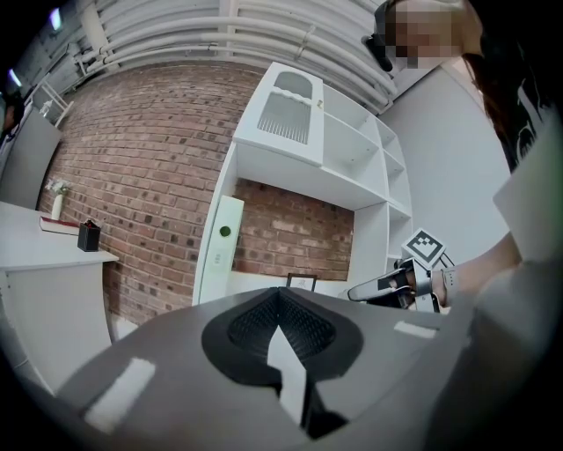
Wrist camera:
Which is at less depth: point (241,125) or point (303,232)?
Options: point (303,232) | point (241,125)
point (241,125)
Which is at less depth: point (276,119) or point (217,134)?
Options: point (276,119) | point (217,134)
point (276,119)
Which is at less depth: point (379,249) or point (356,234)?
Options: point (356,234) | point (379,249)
point (379,249)
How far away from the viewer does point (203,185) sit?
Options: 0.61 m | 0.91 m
0.61 m
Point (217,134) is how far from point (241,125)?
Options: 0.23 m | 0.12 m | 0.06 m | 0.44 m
0.44 m
